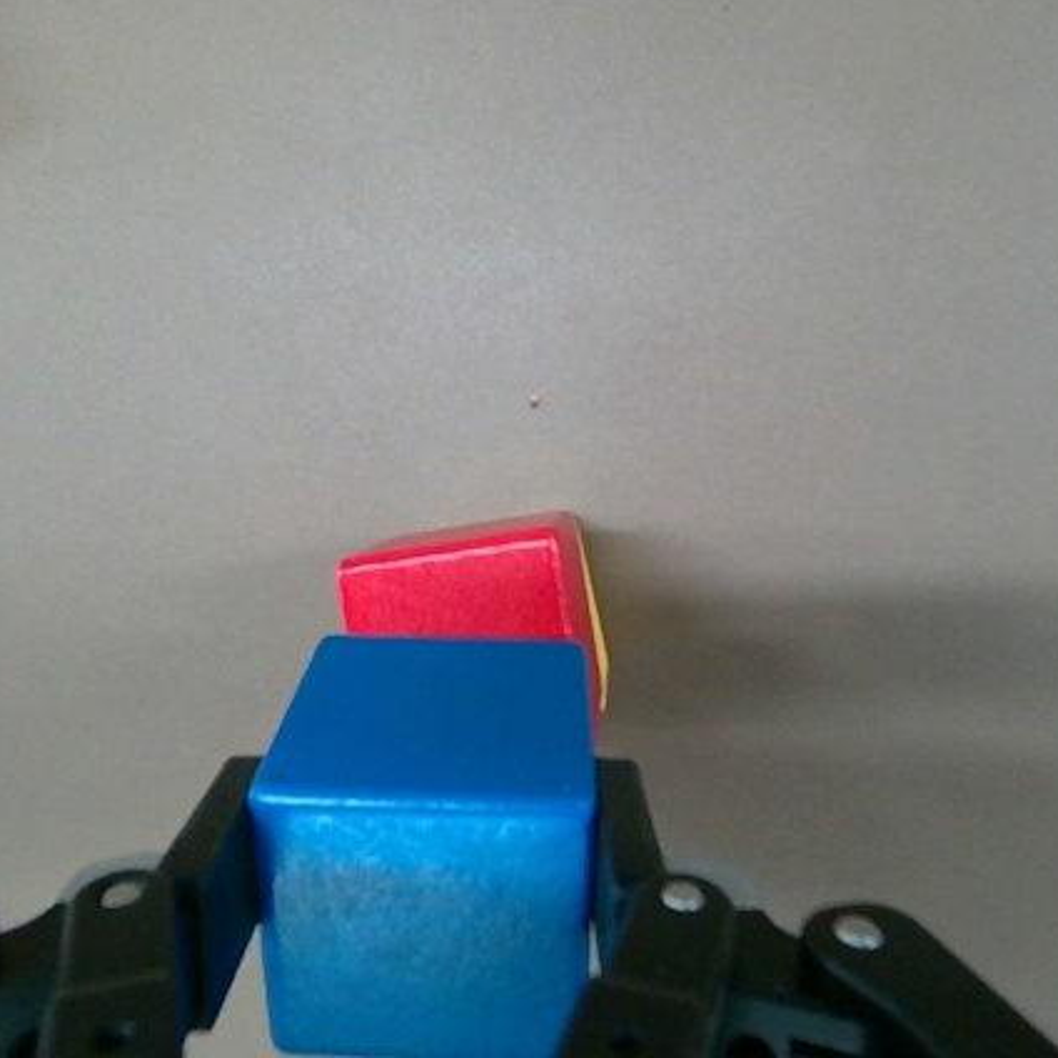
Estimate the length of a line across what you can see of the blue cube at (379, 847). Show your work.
Real span ≈ 4.6 cm
Opposite edges: (255, 847), (592, 847)
Span in pixels = 592 - 255 = 337 px
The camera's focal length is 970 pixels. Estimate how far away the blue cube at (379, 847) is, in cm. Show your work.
Depth = focal length · real span / span in pixels = 970 · 4.6 / 337 = 13.2 cm
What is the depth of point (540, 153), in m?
0.29
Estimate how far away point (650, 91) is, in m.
0.28
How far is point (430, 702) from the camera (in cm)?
14.9
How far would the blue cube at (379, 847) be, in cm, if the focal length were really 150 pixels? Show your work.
Depth = focal length · real span / span in pixels = 150 · 4.6 / 337 = 2.0 cm
